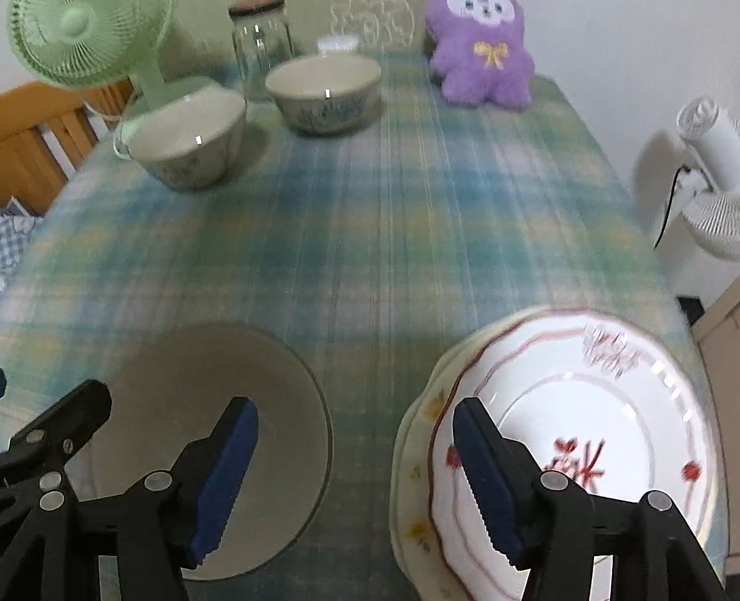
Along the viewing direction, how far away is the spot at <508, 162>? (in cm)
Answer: It's roughly 36.0cm from the lens.
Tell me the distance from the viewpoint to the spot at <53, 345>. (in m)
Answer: Estimated at 0.254m.
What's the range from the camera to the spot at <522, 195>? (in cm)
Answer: Roughly 33.1cm from the viewpoint.
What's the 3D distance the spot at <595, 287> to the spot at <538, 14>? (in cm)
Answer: Estimated: 44.9cm.
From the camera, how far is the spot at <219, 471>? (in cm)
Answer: The camera is 8.0cm from the spot at <219, 471>.
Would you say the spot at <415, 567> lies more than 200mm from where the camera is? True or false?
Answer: false
